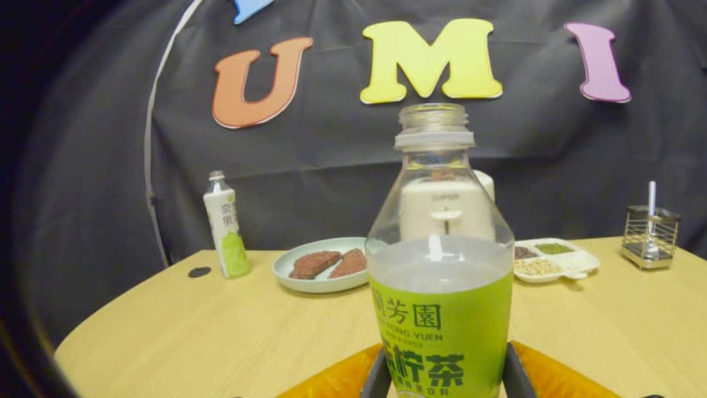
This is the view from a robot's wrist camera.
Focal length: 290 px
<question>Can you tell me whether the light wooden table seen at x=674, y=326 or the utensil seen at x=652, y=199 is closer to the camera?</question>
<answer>That would be the light wooden table.</answer>
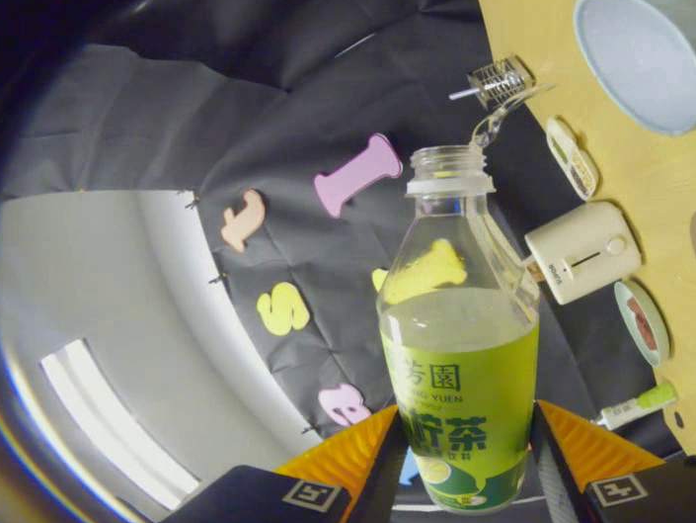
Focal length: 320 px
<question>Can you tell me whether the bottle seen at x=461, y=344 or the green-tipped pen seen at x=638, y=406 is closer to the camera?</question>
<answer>That would be the bottle.</answer>
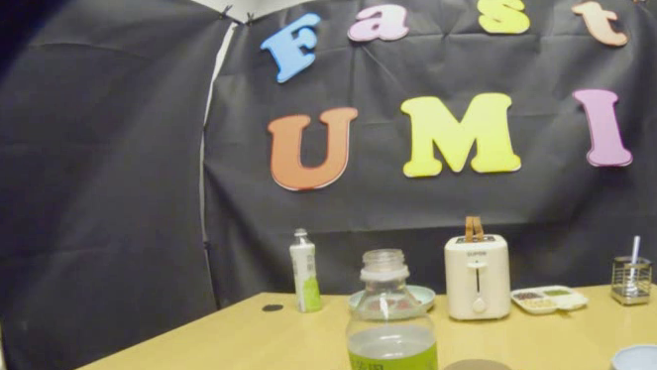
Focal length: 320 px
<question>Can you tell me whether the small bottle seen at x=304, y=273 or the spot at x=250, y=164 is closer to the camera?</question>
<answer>That would be the small bottle seen at x=304, y=273.</answer>
